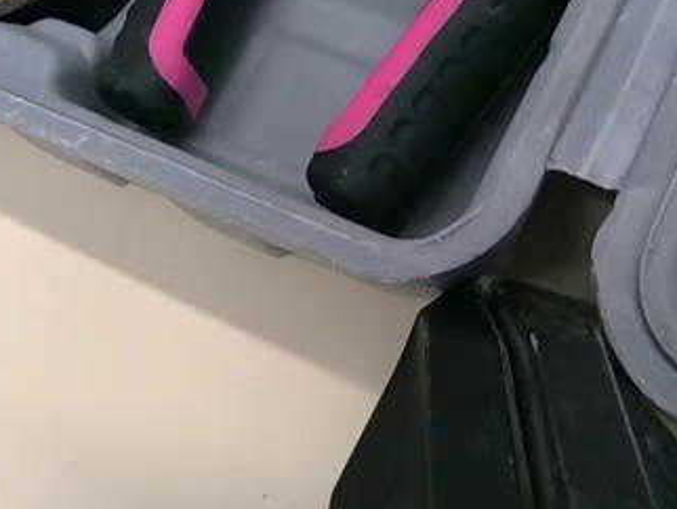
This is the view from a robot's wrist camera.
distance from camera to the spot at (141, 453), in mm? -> 112
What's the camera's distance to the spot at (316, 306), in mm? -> 107
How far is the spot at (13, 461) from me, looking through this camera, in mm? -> 117
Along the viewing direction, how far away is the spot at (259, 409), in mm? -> 109
